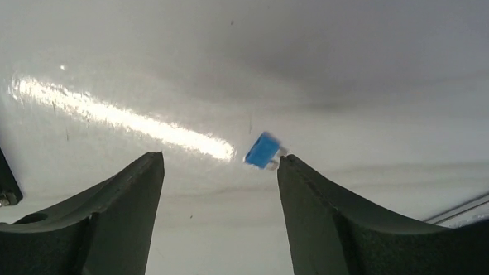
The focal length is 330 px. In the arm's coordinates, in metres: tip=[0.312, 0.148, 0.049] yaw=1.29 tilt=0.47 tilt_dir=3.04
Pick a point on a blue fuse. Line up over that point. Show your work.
Blue fuse: pixel (266, 153)
Spot straight below the gripper: (222, 127)
Gap right in the picture: about 0.025 m
Gap up in the picture: about -0.016 m
Picture right, in the arm's axes = (cos(yaw), sin(yaw)) = (cos(1.29), sin(1.29)) = (0.277, 0.961)
Picture up, in the arm's axes = (-sin(yaw), cos(yaw)) = (-0.961, 0.277)
Move = gap right * picture right + gap up * picture up = 0.025 * (0.277, 0.961) + (-0.016) * (-0.961, 0.277) = (0.022, 0.020) m
Goal = tip + move = (0.312, 0.148) + (0.022, 0.020) = (0.334, 0.168) m
Length of the move = sqrt(0.022^2 + 0.020^2) = 0.030 m
Lined up before the move (within 0.02 m)? 0.030 >= 0.02, so no
